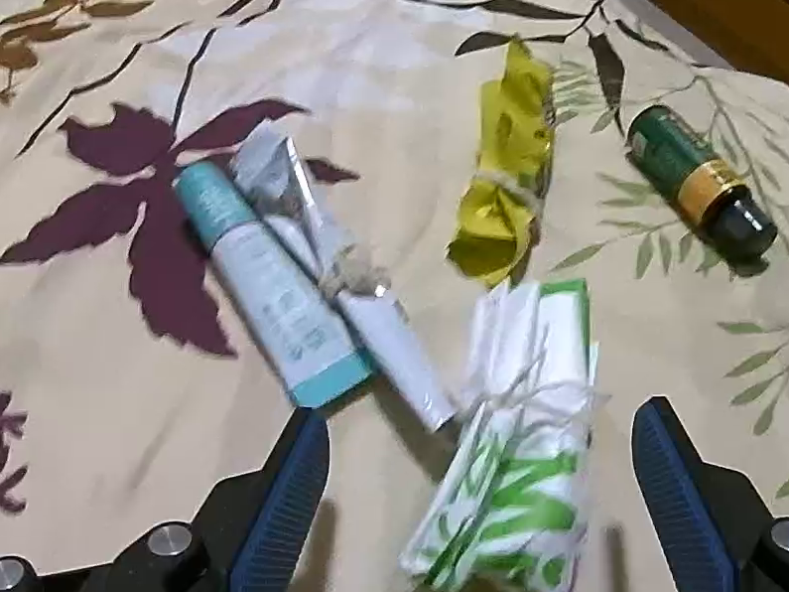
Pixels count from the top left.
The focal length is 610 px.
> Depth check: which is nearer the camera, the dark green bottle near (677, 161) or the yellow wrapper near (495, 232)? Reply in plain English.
The nearer one is the yellow wrapper.
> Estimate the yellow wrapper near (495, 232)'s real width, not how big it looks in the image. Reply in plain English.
About 2.4 cm, judging by the image.
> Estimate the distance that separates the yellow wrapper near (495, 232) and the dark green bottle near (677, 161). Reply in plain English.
The distance is about 8.2 cm.
